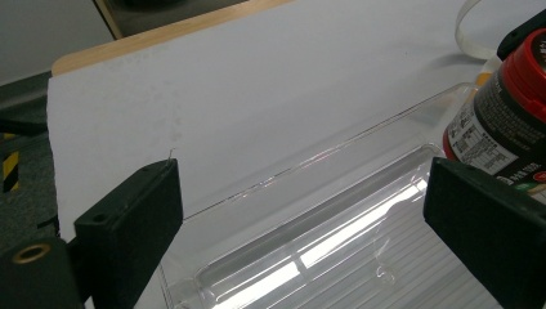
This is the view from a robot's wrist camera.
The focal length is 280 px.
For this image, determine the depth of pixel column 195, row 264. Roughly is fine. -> 9 inches
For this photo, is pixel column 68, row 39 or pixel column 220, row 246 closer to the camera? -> pixel column 220, row 246
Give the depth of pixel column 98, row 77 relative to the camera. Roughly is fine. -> 14 inches
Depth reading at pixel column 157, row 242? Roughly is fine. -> 3 inches
